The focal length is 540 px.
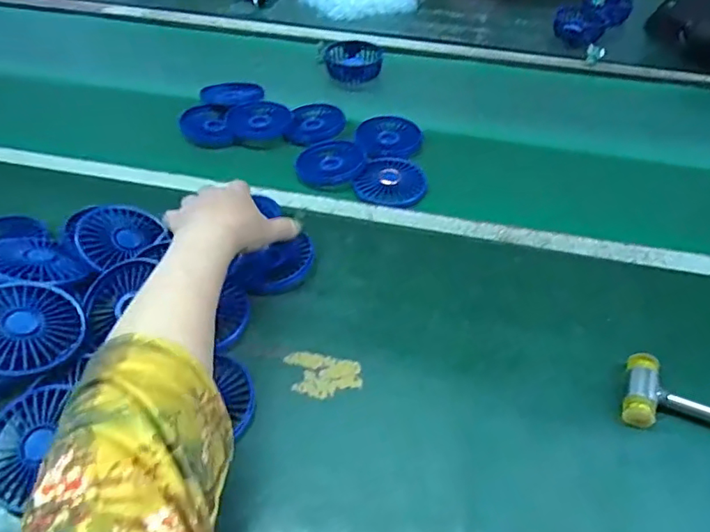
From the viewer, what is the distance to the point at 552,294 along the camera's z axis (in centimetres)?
52.0

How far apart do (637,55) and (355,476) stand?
857mm

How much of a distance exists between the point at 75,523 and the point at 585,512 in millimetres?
333

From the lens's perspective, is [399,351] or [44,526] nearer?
[44,526]

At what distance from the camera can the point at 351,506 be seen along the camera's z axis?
393 millimetres

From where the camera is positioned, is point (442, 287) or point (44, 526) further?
point (442, 287)

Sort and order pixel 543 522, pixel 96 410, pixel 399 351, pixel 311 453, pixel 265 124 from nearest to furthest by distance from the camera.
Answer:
pixel 96 410 < pixel 543 522 < pixel 311 453 < pixel 399 351 < pixel 265 124

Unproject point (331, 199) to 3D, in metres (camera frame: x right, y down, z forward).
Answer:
(-0.027, -0.076, 0.619)

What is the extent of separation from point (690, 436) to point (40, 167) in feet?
2.31

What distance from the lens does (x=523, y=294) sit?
52.1cm

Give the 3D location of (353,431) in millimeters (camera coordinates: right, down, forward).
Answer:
(-1, 133, 433)

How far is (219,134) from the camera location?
2.298ft

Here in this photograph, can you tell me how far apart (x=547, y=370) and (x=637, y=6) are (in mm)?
788

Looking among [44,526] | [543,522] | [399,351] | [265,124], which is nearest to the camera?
[44,526]

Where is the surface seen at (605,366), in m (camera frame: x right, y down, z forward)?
(0.223, 0.089, 0.468)

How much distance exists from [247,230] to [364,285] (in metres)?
0.13

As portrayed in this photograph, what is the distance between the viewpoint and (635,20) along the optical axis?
0.92 meters

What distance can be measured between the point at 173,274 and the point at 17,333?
157 mm

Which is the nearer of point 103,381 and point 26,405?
point 103,381

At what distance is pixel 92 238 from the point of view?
0.52 m

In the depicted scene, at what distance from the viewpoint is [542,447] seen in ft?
1.37

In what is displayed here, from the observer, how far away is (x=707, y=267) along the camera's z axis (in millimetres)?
530

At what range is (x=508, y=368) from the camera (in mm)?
471
